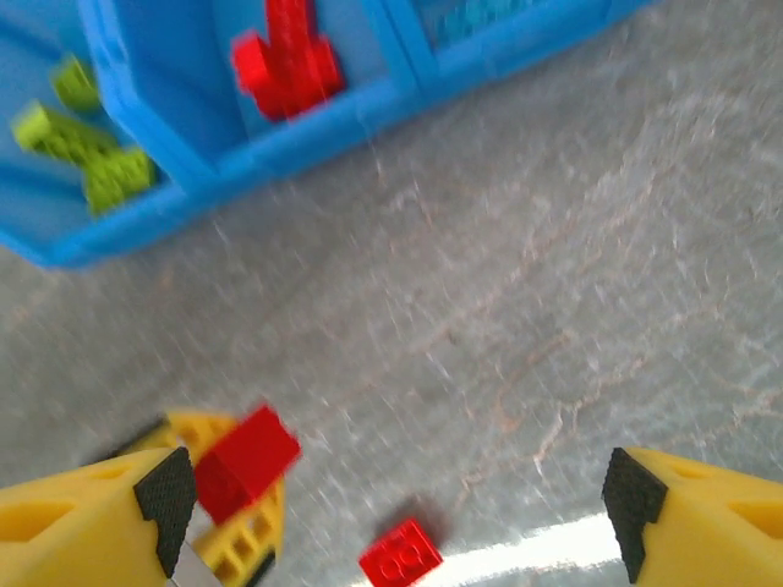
### Relative to the gripper, is the green brick seen at (118, 176) on the left? True or false?
True

### Relative to the gripper, is the yellow-green lego seen at (44, 131) on the left? True or false?
True

### How far does the arm still need to advance before the fingertips are even with the yellow-green lego seen at (44, 131)? I need it in cm.
29.4 centimetres

### which way in the cam pic up or down so the jaws face the yellow-green lego seen at (44, 131)
Up

### How far forward along the approach axis does the green brick seen at (118, 176) sit relative to the gripper's fingertips? I need it in cm.
31.3 centimetres

